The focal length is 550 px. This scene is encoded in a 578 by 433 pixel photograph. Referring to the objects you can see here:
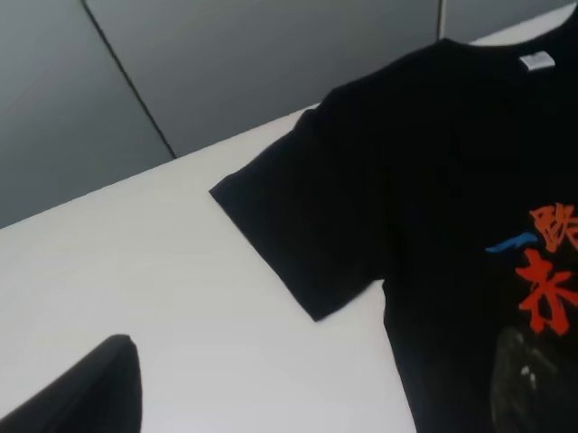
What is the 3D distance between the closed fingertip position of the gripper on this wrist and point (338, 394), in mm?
326

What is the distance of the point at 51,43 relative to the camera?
0.56m

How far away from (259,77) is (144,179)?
0.667ft

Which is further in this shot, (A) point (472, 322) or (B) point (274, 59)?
(B) point (274, 59)

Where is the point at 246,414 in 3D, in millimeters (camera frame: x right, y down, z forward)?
(-38, 153, 435)

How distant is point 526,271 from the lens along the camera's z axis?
44.8 cm

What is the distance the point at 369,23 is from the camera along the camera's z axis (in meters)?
0.67

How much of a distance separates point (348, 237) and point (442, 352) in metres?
0.13

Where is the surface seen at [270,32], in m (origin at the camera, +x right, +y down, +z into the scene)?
(-0.027, -0.217, 0.636)

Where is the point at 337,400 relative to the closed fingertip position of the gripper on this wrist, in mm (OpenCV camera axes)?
(30, 110, 304)

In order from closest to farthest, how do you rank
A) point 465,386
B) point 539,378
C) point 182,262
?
point 539,378 → point 465,386 → point 182,262

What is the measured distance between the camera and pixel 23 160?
656 mm

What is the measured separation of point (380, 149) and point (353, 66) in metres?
0.23

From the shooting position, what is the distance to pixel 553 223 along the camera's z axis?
46.5 cm

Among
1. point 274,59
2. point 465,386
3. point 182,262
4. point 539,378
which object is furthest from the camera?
point 274,59

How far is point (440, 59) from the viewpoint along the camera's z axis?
22.90 inches

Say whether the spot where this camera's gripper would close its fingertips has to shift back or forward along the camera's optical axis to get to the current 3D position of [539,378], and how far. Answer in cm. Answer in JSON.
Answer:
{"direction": "back", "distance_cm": 2.2}

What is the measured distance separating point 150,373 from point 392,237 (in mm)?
238

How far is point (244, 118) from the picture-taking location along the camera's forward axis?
2.373 feet

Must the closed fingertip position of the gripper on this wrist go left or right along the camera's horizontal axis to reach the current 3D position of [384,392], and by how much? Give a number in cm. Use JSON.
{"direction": "right", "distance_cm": 6.6}

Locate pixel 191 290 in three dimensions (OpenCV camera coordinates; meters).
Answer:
(-0.093, 0.064, 0.500)

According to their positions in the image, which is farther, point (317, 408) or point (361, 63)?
point (361, 63)

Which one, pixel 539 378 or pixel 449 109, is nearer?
pixel 539 378

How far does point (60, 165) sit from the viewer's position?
2.231 ft

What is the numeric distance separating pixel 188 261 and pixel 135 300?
2.31 inches

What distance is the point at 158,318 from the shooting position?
0.49 m

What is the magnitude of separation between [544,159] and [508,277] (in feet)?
0.41
